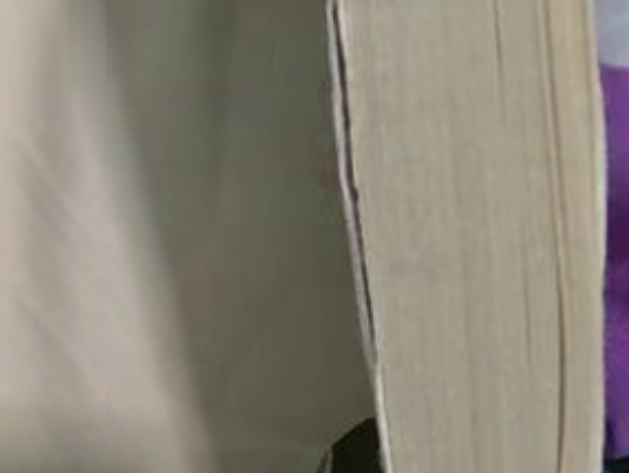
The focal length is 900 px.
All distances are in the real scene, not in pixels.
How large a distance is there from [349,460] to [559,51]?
0.04 metres

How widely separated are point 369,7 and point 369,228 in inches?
0.67

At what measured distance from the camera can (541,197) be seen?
69 mm

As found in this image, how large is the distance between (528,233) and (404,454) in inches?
0.78

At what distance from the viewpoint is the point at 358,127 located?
71 millimetres

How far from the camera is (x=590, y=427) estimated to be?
67 millimetres

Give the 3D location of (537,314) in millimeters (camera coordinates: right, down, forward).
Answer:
(17, 6, 68)

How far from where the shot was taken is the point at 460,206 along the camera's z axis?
70 mm

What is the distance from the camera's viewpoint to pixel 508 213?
0.07m

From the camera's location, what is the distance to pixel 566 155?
0.225 ft

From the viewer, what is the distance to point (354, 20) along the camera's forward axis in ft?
0.24

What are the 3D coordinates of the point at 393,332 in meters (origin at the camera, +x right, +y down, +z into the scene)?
(0.006, 0.007, 0.070)

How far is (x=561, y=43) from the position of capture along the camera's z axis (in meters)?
0.07

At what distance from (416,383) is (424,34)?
1.06 inches

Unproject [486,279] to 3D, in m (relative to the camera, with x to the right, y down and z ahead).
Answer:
(0.013, 0.003, 0.070)

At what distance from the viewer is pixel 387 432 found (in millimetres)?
70
